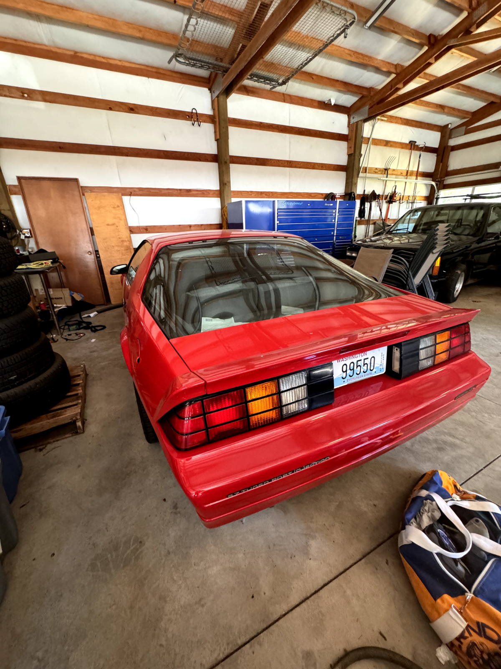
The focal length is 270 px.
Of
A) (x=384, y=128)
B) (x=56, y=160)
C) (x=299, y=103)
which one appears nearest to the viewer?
(x=56, y=160)

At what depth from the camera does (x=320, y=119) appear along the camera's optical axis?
6.97 metres

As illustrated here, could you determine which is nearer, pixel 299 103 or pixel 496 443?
pixel 496 443

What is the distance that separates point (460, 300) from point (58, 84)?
796 cm

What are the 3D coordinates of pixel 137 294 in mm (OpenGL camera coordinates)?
(-662, 231, -1583)

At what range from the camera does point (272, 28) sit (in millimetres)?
3512

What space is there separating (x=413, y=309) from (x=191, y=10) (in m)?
4.92

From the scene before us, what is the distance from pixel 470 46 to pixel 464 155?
4559 millimetres

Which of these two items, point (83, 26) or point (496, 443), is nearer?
point (496, 443)

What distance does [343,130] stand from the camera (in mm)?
7406

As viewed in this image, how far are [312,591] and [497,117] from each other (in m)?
13.0

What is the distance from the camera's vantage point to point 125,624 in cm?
99

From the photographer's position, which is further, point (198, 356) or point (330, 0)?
point (330, 0)

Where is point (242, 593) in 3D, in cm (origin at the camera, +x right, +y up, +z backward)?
(-3, -103, -108)

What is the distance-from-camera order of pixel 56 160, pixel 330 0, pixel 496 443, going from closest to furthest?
1. pixel 496 443
2. pixel 330 0
3. pixel 56 160

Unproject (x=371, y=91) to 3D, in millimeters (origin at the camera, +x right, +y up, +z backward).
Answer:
(3001, 6007, -6680)

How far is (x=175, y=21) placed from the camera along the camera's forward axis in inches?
159

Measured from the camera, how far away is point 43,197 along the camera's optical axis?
15.5 ft

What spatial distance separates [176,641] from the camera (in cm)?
95

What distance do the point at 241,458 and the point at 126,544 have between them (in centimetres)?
86

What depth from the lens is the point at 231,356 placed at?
0.97m

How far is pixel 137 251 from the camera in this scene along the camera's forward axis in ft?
8.95

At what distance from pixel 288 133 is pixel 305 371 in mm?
7572
